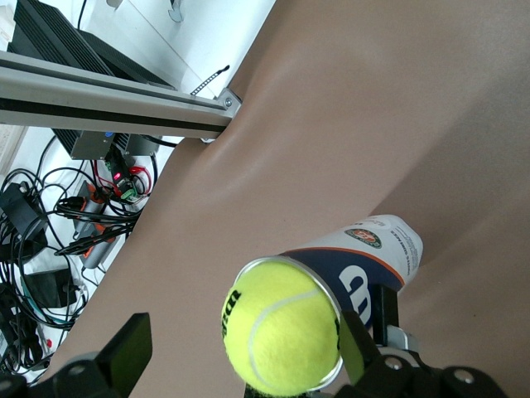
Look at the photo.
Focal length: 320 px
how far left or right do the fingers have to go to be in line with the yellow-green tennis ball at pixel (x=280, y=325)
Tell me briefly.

Best guess: 0.7 inches right.

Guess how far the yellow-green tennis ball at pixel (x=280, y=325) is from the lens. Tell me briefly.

6.0 inches, roughly.

